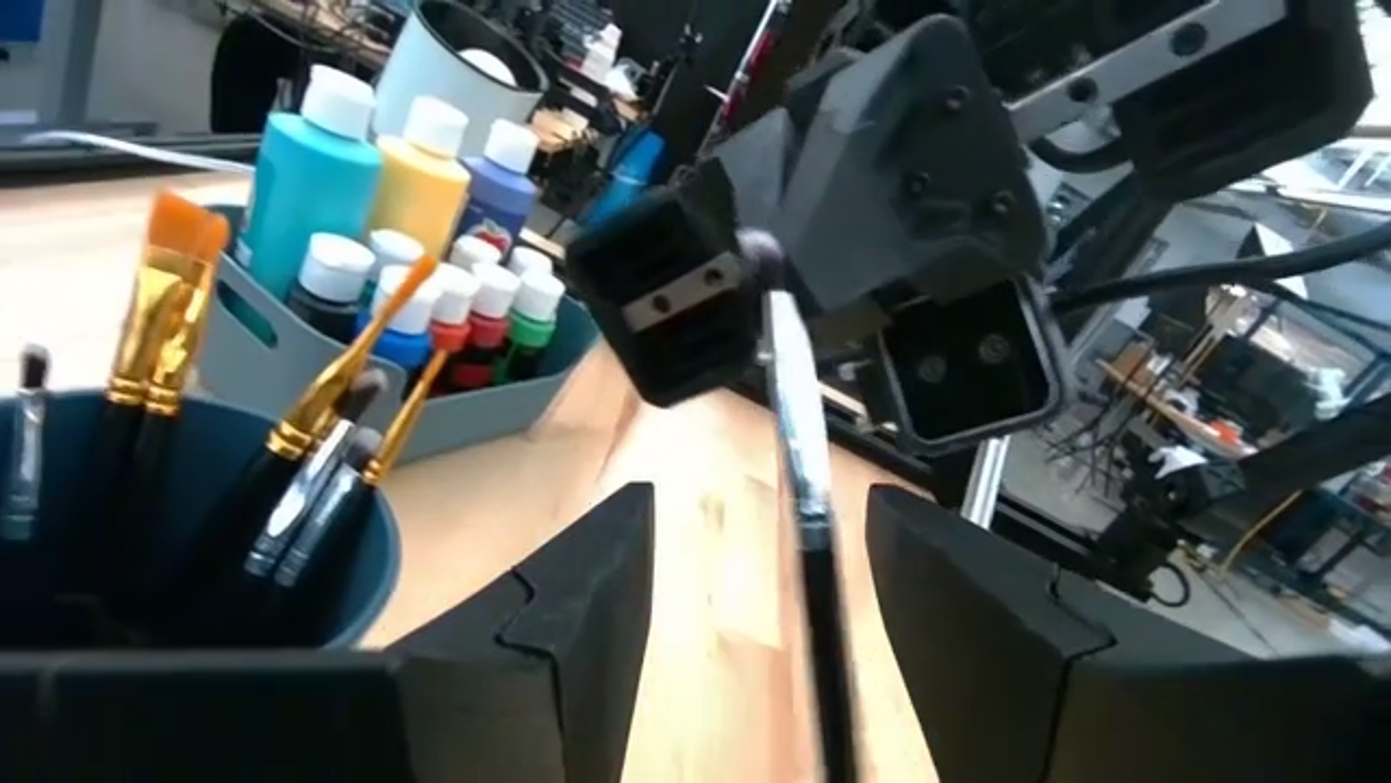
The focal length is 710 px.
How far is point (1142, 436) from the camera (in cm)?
443.1
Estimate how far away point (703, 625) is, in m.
0.383
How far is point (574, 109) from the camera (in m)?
2.067
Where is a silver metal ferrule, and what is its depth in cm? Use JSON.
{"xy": [31, 399], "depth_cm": 14.4}
